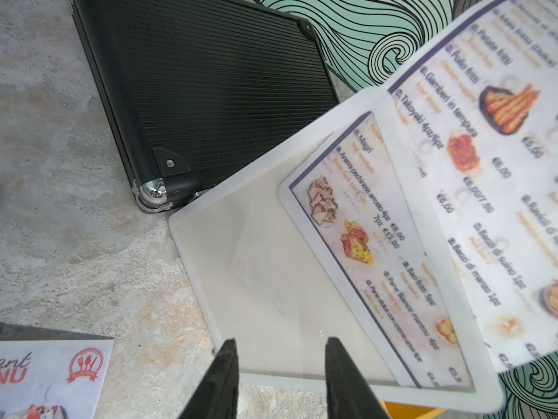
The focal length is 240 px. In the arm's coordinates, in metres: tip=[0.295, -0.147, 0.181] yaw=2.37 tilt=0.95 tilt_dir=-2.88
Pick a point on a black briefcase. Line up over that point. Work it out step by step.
Black briefcase: pixel (203, 87)
Spot straight below the gripper: (178, 314)
Gap right in the picture ~ -0.014 m (as if seen from straight overhead; perspective puts the point's pixel right of the landing spot)
Gap up in the picture ~ 0.201 m
Picture right, in the arm's axes = (cos(yaw), sin(yaw)) = (cos(2.37), sin(2.37)) = (-0.717, 0.697)
Picture up, in the arm's axes = (-sin(yaw), cos(yaw)) = (-0.697, -0.717)
Move = gap right * picture right + gap up * picture up = -0.014 * (-0.717, 0.697) + 0.201 * (-0.697, -0.717) = (-0.130, -0.154) m
New position = tip + move = (0.295, -0.147) + (-0.130, -0.154) = (0.165, -0.301) m
Distance to move = sqrt((-0.130)**2 + (-0.154)**2) = 0.202 m
Already lined up (within 0.02 m)? 0.202 >= 0.02, so no
